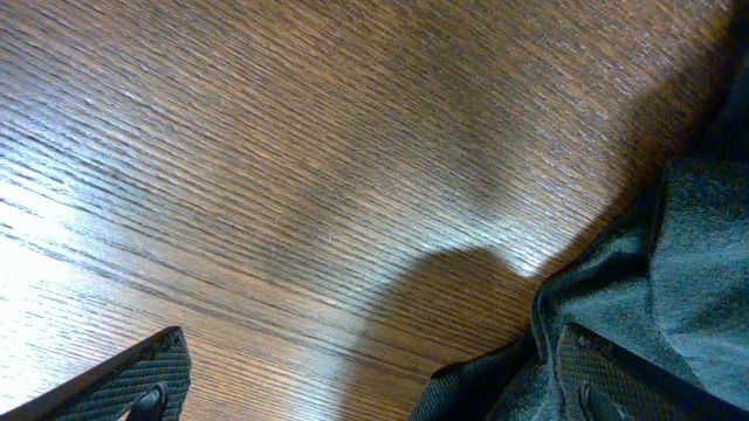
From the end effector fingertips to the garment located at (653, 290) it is 9.0 centimeters.
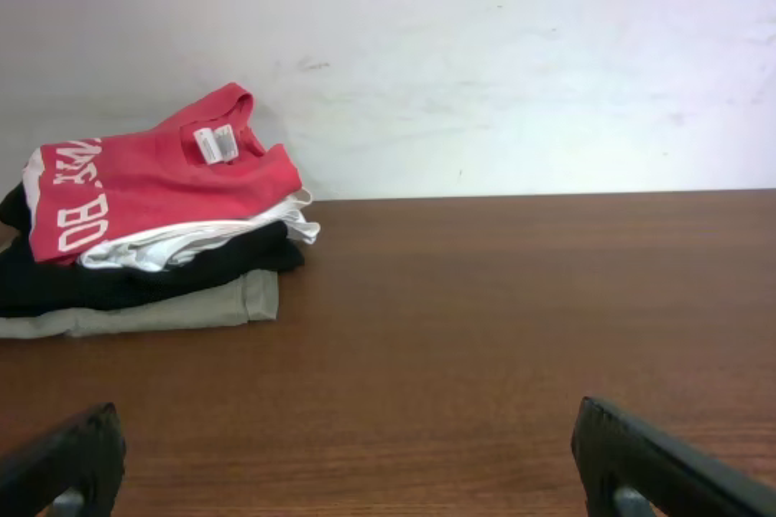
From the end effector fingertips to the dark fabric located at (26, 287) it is 38.0 centimeters.
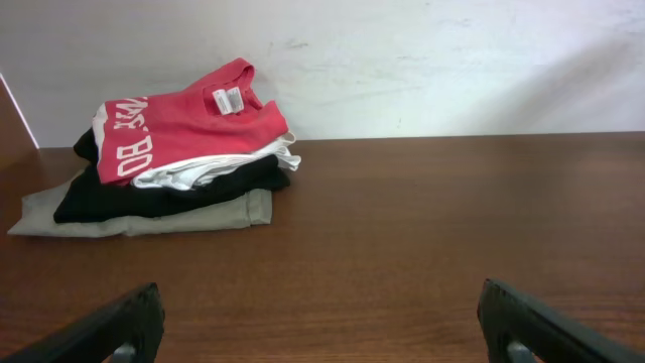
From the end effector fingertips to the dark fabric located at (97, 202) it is 37.9 centimeters.
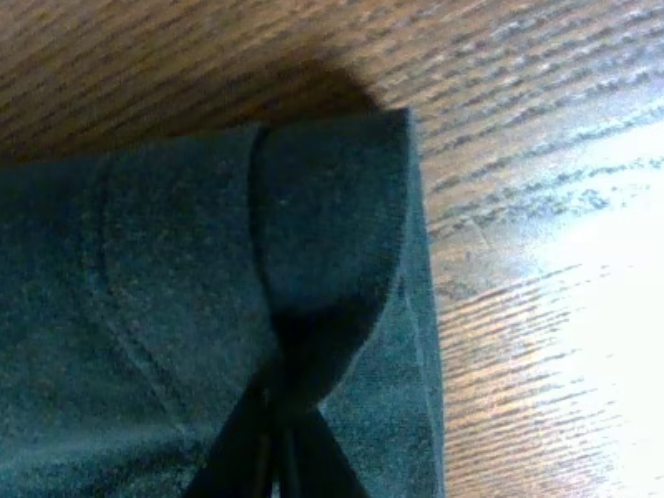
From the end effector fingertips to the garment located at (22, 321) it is 5.1 centimeters.
